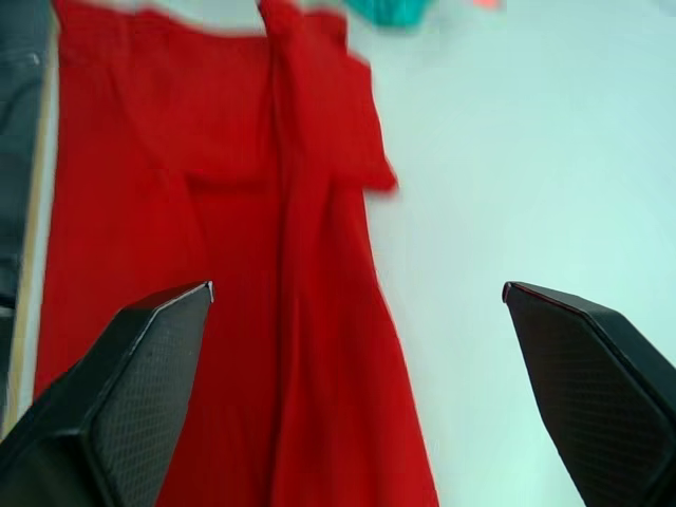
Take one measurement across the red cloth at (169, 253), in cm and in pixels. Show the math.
True size ≈ 16.0 cm
Opposite edges: (49, 253), (370, 253)
Apparent size = 370 − 49 = 321 px
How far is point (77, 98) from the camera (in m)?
0.248
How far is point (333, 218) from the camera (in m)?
0.231
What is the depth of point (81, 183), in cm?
22.1
